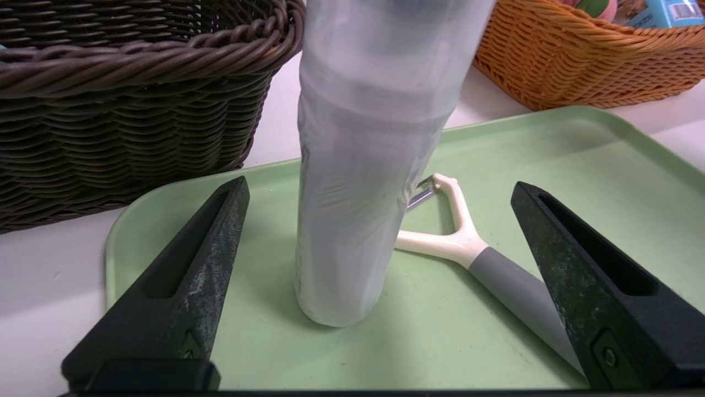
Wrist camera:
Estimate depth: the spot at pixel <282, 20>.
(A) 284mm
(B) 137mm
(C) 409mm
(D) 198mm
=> (B)
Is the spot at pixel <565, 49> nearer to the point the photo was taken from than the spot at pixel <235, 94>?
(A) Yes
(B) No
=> (B)
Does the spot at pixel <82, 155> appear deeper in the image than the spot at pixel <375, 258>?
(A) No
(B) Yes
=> (B)
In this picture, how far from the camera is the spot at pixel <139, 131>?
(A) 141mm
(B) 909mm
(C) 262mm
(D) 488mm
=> (A)
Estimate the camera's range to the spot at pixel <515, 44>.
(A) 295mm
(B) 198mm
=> (A)
